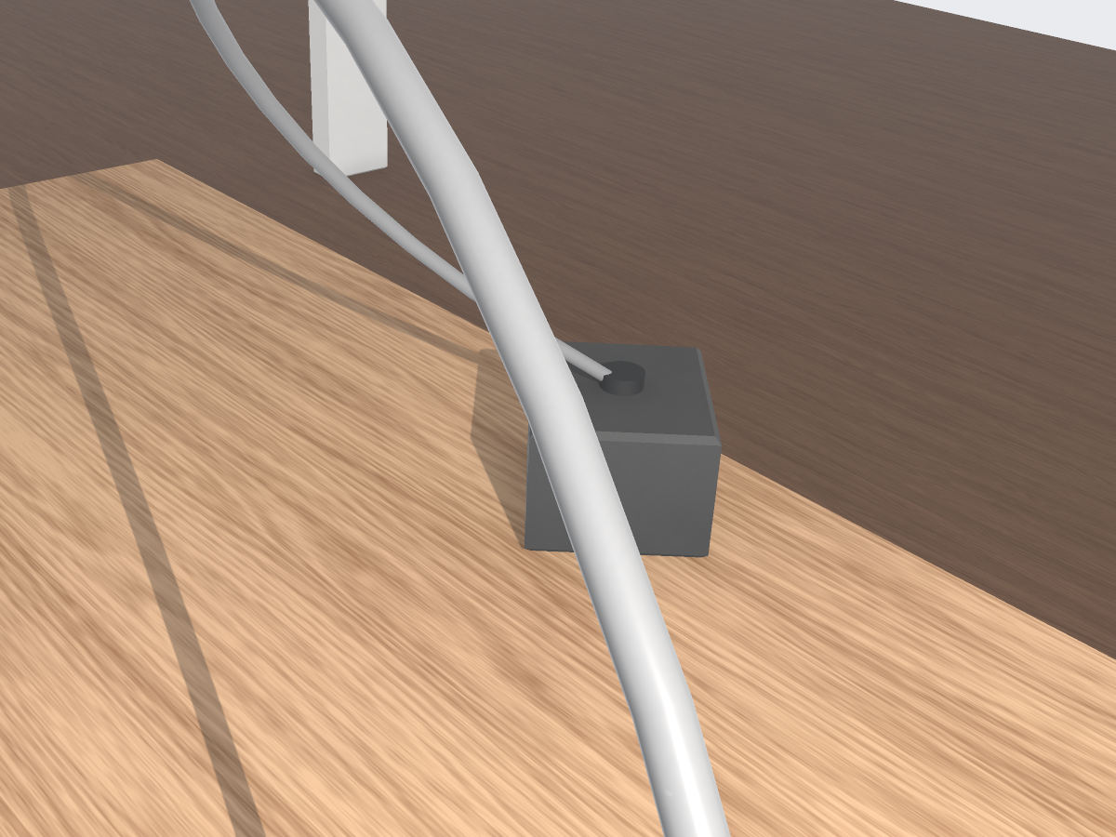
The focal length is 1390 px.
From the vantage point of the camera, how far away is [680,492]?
1.349 feet

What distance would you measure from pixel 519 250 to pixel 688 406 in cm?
227.3

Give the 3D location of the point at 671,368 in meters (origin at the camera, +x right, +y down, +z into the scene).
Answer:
(0.036, -0.016, 0.443)

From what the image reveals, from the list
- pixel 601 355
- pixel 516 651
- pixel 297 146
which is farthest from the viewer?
pixel 601 355

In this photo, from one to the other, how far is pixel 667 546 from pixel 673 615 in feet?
0.094

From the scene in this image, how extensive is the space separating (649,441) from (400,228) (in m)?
0.095

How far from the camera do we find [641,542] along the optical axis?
1.377ft

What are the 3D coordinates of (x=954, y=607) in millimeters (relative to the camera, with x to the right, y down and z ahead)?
(117, 56, 408)

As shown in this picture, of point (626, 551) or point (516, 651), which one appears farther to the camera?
point (516, 651)

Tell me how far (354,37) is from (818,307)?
243.2 centimetres

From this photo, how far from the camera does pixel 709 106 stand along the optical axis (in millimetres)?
3639

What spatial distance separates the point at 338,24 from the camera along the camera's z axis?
12.6 centimetres

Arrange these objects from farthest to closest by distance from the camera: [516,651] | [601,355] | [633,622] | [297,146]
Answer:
[601,355] → [516,651] → [297,146] → [633,622]

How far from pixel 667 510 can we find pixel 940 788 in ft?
0.377

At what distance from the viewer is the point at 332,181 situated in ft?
1.154

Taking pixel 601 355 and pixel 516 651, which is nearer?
pixel 516 651

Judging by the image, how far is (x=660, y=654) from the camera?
96mm

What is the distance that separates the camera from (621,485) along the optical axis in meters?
0.410

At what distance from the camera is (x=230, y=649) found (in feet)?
1.226

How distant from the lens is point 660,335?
2359mm

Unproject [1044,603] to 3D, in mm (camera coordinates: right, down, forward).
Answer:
(604, 229, 1718)

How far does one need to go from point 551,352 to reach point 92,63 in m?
3.914
